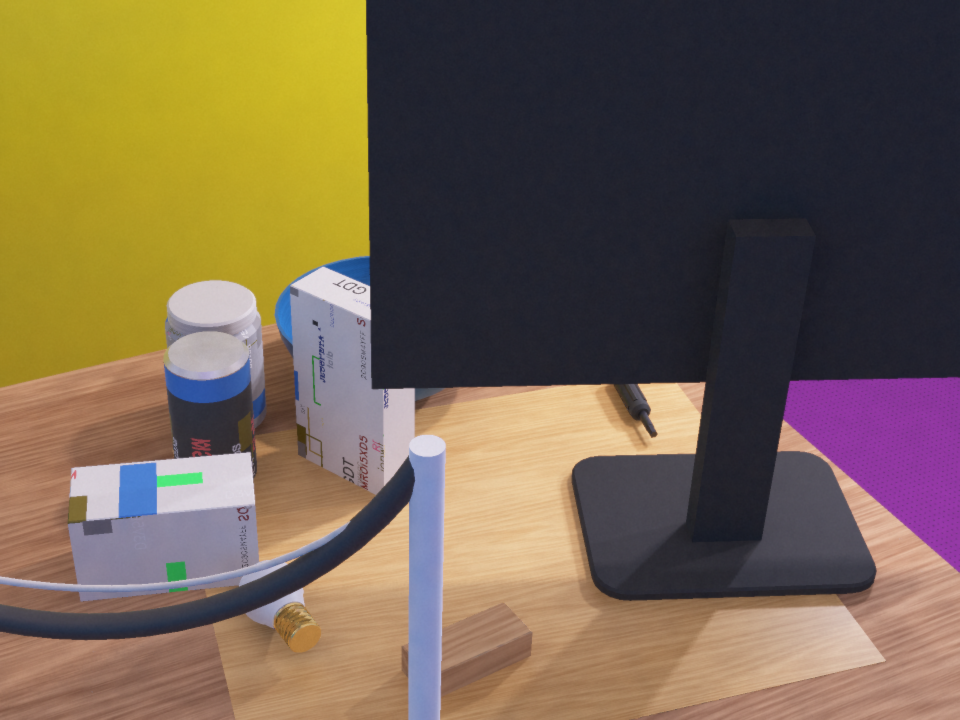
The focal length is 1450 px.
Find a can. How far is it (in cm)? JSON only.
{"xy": [210, 396], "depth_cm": 111.4}
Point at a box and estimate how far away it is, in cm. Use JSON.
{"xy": [162, 522], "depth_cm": 104.0}
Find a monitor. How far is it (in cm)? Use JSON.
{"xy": [672, 244], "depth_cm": 100.9}
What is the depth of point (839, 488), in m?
1.190
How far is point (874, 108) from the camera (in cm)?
96.3
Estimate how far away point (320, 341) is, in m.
1.137
